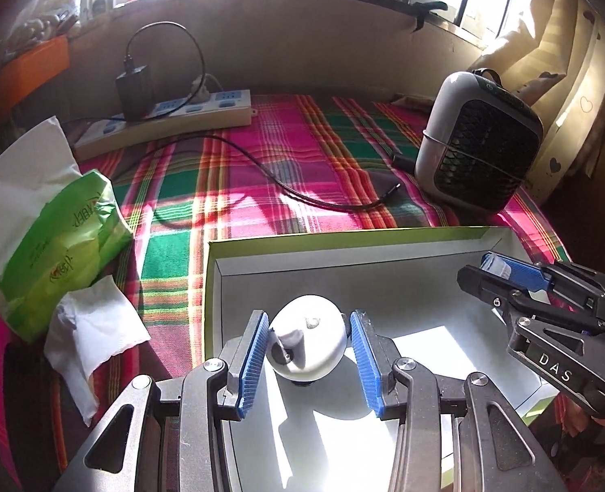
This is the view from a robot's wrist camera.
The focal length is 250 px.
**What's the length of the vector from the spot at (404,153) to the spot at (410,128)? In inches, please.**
3.9 inches

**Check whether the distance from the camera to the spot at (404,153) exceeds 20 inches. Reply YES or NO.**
NO

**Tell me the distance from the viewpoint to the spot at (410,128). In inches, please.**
13.0 inches

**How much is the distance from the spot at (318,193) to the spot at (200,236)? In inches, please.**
4.0 inches

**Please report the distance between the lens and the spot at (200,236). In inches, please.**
6.6 inches

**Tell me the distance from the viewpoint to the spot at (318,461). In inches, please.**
3.6 inches

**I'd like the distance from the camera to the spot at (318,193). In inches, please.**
8.1 inches

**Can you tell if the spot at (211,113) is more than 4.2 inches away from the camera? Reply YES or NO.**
YES

